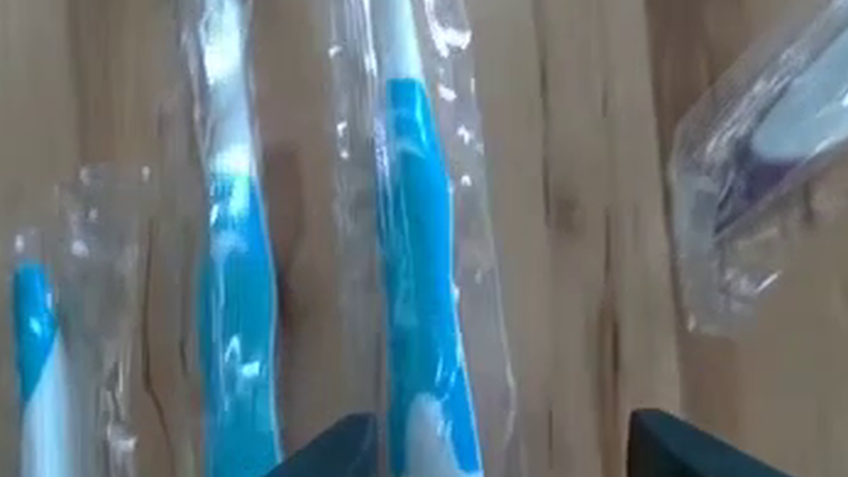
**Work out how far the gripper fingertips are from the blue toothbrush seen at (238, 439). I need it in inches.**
1.6

